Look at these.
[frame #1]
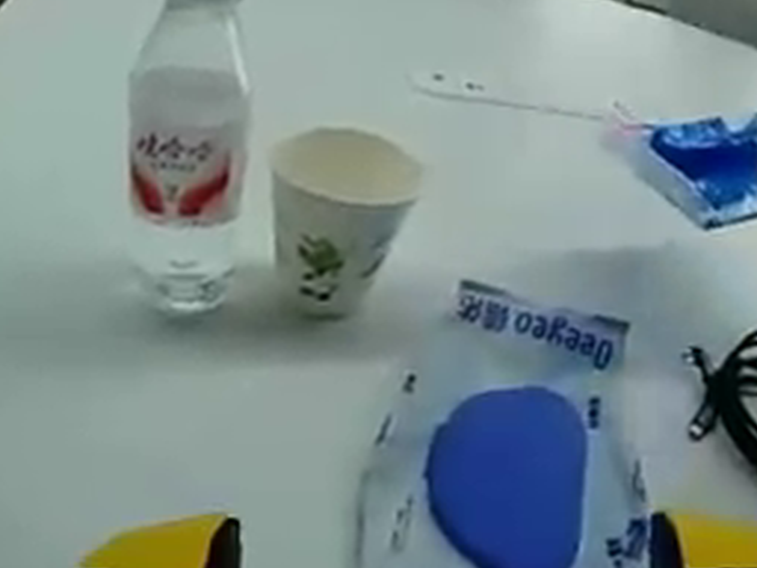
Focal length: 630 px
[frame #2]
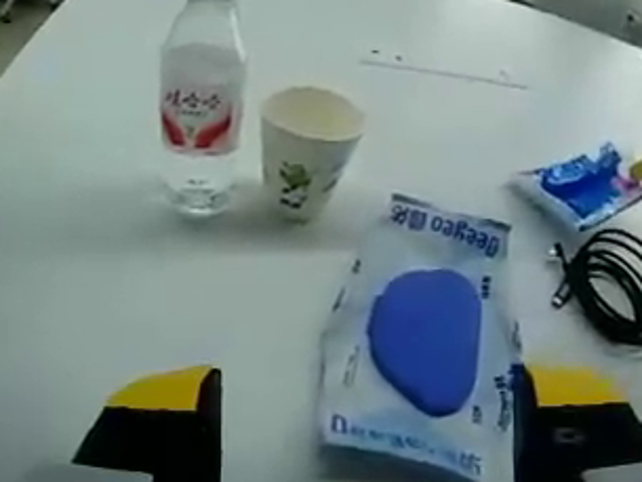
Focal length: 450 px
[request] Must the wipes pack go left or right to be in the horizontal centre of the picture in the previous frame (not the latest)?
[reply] Left.
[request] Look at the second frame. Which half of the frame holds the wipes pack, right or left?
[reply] Right.
